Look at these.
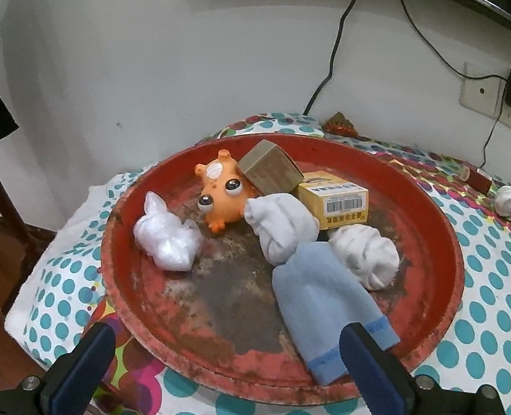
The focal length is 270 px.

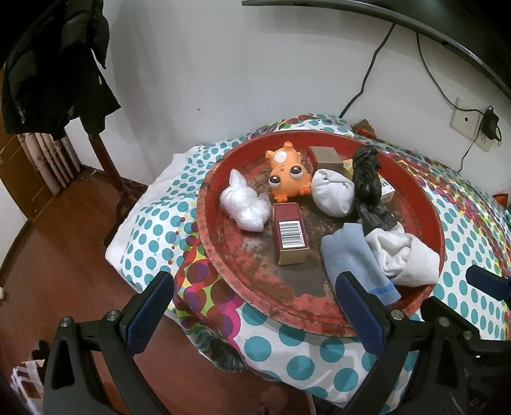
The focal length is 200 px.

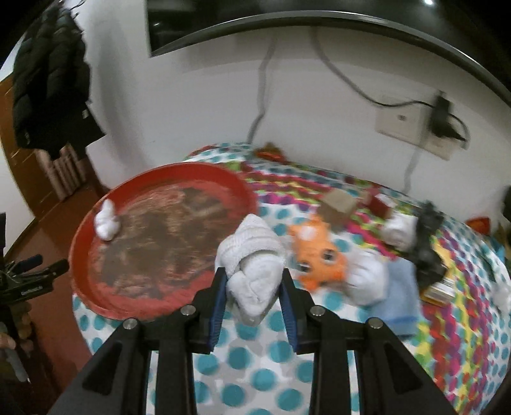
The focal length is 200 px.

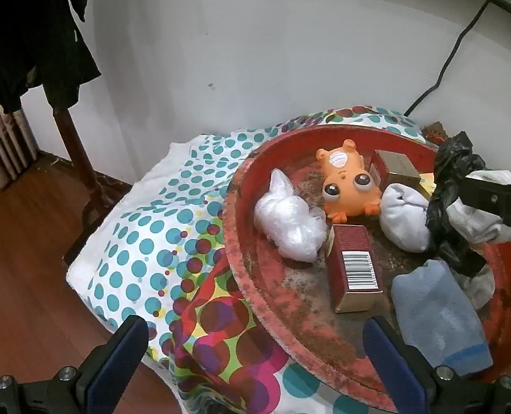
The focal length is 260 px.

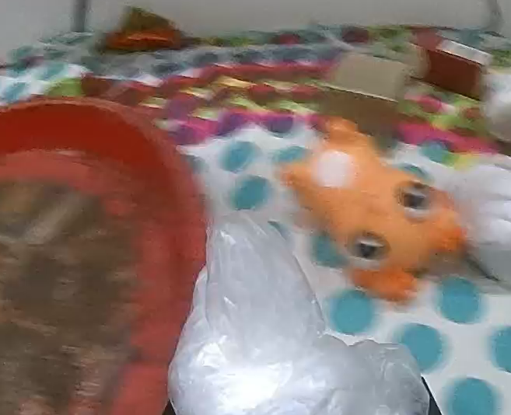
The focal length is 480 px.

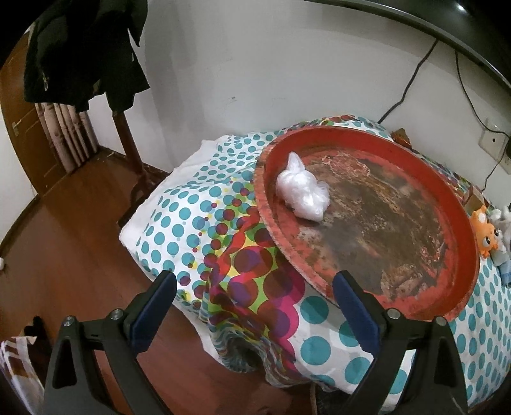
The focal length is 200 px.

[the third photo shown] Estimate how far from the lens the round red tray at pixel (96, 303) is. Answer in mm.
173 millimetres
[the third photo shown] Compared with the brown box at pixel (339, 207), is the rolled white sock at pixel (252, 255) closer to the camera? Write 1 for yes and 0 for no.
1
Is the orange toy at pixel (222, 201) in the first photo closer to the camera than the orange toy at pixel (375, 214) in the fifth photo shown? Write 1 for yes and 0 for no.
0
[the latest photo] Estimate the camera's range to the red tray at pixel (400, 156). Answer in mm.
278 millimetres
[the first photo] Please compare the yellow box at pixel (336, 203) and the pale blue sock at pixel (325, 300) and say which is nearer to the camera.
The pale blue sock
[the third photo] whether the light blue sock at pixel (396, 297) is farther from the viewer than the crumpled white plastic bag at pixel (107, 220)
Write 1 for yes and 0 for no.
0
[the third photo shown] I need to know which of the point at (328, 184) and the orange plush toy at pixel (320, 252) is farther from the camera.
The point at (328, 184)
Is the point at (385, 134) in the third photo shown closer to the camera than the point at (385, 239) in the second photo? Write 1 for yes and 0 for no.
0
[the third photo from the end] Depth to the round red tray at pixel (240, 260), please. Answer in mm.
163 millimetres
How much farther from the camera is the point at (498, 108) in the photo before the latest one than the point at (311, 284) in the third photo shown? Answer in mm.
58 millimetres
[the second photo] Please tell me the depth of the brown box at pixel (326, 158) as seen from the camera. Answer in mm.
253 millimetres
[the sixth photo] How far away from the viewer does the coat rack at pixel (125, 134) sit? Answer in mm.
678 millimetres
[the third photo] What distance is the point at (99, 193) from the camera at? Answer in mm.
905 millimetres
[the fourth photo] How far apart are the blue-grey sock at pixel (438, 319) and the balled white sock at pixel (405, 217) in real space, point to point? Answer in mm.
88 millimetres
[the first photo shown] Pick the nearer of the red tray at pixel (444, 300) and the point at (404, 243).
The red tray at pixel (444, 300)
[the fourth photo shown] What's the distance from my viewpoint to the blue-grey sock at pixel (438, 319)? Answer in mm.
132 millimetres
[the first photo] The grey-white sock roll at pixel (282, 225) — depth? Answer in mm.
202 millimetres
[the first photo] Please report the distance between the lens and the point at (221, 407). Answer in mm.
132 millimetres
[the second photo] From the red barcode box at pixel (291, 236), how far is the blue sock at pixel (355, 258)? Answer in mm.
67 millimetres
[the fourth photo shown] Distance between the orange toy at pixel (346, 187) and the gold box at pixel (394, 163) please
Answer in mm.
72 millimetres
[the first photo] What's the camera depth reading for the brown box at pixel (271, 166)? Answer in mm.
244 millimetres
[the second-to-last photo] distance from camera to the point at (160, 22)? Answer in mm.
421 millimetres
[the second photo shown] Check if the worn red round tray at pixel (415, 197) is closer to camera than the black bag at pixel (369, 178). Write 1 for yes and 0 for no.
0
